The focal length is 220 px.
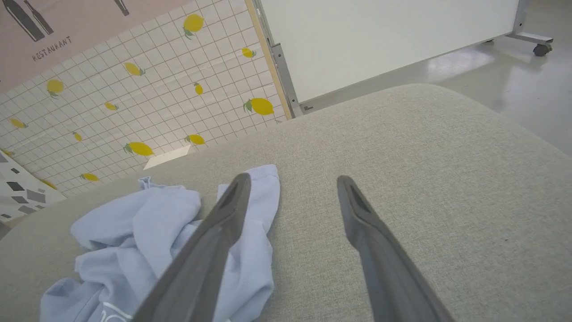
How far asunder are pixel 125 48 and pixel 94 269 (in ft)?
2.590

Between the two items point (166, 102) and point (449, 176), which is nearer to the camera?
point (449, 176)

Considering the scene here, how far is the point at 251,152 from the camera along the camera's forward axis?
0.385 meters

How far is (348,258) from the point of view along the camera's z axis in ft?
0.702

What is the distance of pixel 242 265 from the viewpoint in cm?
18.7

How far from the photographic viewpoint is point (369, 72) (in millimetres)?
1049

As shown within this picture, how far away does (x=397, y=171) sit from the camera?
0.274 meters

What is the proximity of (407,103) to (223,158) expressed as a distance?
0.338 meters

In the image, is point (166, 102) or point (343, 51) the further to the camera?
point (343, 51)

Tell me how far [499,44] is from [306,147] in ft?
4.688

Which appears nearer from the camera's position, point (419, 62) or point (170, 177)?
point (170, 177)

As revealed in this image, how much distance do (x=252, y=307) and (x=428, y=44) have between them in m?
1.246

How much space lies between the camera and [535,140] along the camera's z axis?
0.860 ft

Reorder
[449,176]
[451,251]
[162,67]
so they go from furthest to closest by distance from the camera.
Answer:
[162,67] > [449,176] > [451,251]

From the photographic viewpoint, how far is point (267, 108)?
3.013 feet

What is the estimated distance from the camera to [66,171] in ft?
3.277

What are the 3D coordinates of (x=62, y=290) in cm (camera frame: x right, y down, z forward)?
(-25.9, 15.0, 23.6)

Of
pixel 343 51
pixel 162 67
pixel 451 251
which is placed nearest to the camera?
pixel 451 251

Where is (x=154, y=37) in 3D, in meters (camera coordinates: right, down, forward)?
(-0.445, -0.412, 0.722)

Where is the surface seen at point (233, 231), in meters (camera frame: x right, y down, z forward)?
(-0.020, 0.026, 0.080)

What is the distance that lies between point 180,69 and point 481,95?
1171 mm

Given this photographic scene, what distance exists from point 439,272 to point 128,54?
0.997 meters

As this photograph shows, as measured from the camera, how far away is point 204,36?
2.417 ft
